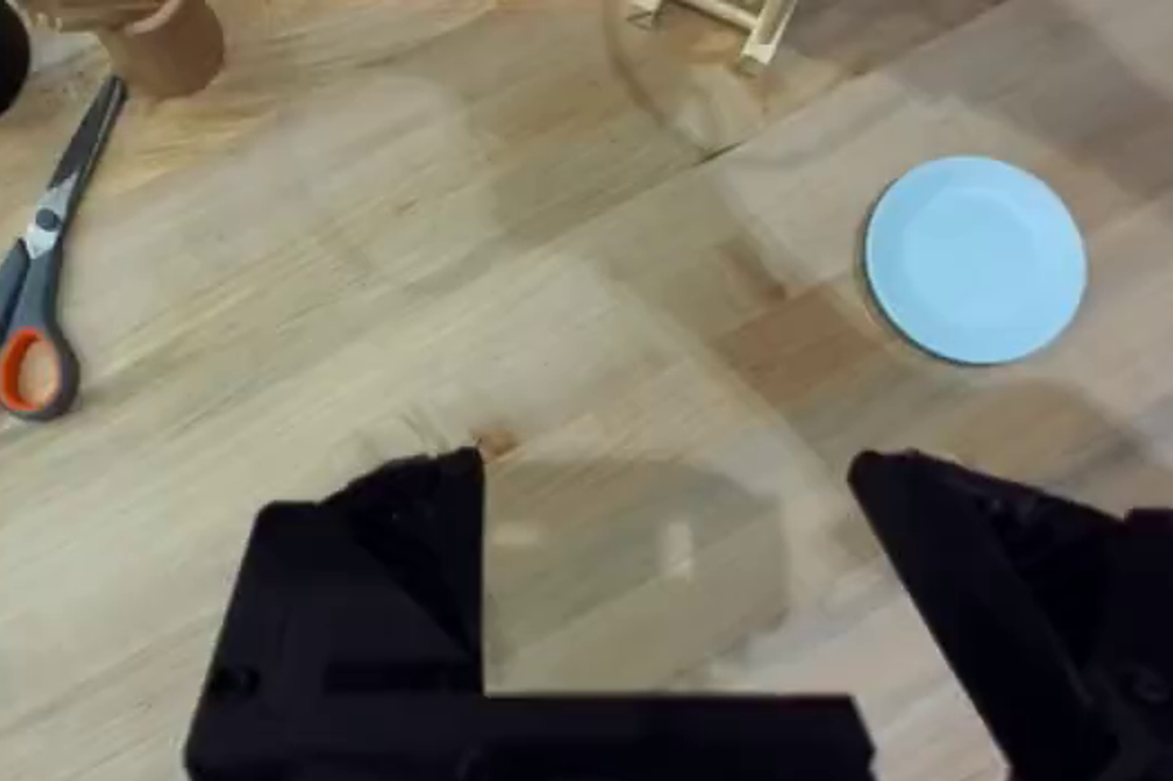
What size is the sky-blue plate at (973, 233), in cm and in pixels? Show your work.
Real size ≈ 11.5 cm
Edge pixels: (866, 259), (1084, 259)
Apparent size = 1084 − 866 = 218 px
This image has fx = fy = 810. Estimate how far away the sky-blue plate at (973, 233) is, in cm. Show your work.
Depth = focal length × real size / apparent size = 810 × 11.5 / 218 = 42.7 cm
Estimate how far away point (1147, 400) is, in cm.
42.5
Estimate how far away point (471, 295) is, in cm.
43.8
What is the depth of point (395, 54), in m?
0.462
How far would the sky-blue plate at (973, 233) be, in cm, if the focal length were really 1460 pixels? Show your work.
Depth = focal length × real size / apparent size = 1460 × 11.5 / 218 = 77.0 cm
